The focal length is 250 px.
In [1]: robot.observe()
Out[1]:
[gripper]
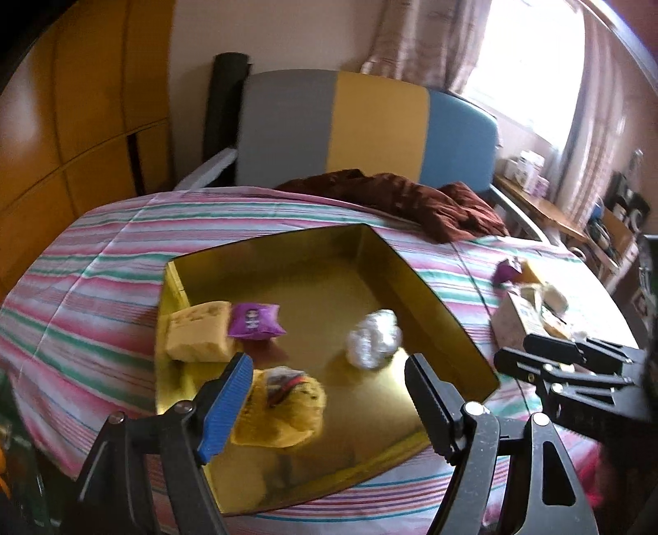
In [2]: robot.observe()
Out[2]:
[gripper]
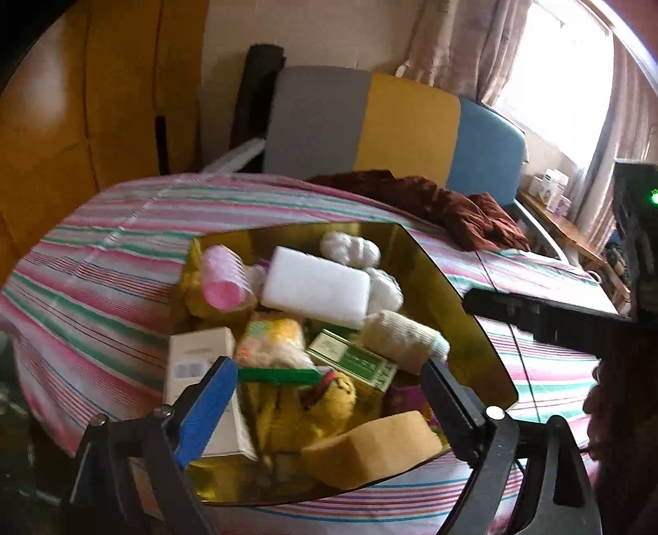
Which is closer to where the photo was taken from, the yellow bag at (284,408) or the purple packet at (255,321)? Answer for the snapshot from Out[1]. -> The yellow bag.
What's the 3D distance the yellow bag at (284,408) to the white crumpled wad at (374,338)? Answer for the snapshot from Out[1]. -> 4.5 inches.
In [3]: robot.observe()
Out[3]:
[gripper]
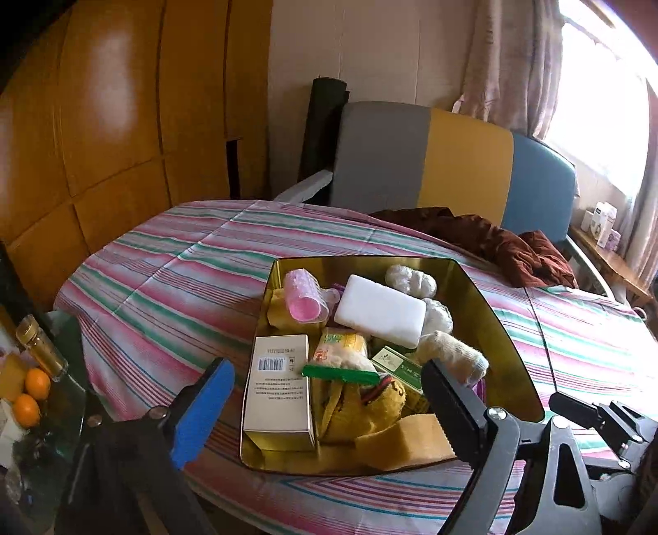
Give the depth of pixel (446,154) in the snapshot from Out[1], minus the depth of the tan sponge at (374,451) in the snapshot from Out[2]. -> 29.3 inches.
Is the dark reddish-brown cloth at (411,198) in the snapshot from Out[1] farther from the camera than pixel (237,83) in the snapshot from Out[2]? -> No.
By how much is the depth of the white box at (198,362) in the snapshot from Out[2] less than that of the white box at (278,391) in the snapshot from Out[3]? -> 1.1 inches.
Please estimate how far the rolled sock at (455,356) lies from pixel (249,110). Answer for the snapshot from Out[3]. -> 53.9 inches.
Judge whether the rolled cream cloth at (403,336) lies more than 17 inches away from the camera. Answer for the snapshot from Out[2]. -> No.
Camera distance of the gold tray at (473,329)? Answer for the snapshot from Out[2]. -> 8.9 inches.
